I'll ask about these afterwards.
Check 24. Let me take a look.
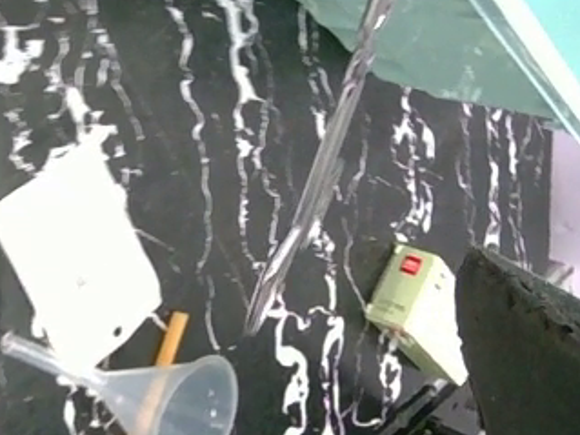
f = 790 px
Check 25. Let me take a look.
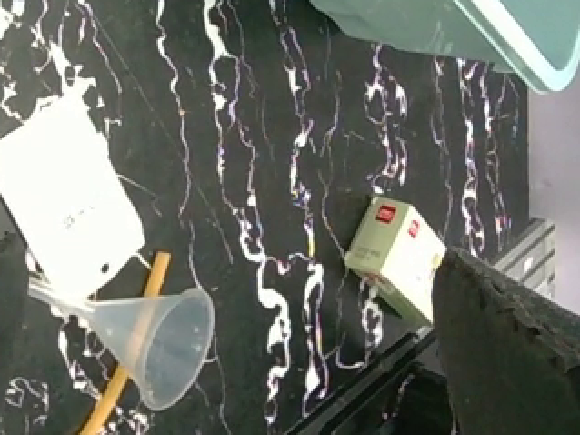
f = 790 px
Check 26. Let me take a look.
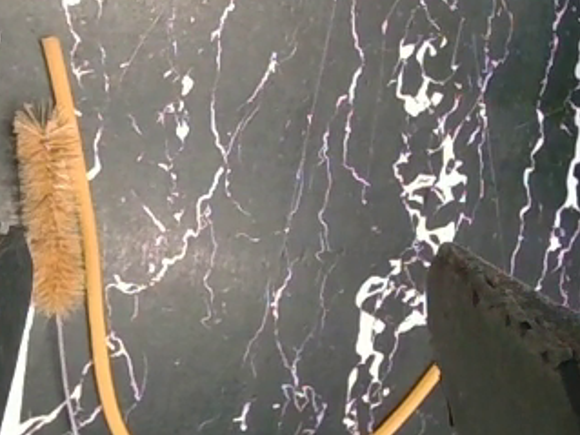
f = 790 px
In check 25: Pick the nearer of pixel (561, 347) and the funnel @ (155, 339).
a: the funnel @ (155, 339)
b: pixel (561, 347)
b
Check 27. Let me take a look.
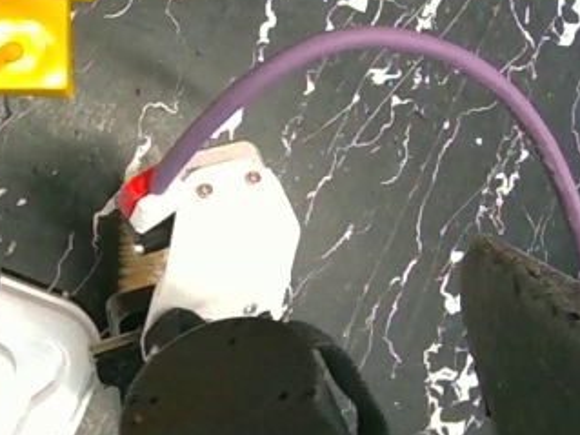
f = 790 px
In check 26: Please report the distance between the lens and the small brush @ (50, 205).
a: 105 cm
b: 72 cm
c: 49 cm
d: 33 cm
d
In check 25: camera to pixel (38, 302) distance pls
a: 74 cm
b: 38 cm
b
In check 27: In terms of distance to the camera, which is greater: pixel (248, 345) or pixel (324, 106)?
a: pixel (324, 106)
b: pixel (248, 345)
a
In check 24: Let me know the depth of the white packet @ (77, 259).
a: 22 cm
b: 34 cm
b
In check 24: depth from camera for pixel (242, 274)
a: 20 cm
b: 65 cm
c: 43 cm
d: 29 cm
c
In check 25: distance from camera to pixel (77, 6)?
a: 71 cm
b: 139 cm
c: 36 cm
c
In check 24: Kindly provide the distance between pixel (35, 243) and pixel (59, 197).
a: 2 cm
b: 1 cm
a
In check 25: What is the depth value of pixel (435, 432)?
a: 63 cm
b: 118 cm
a
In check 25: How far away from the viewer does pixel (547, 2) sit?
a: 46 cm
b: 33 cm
a
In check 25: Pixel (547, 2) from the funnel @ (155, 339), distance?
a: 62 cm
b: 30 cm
b
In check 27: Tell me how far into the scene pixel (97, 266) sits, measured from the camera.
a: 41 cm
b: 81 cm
a
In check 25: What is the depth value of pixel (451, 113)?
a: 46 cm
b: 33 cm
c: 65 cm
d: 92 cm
c
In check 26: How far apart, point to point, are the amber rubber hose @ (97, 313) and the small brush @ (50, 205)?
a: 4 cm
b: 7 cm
b
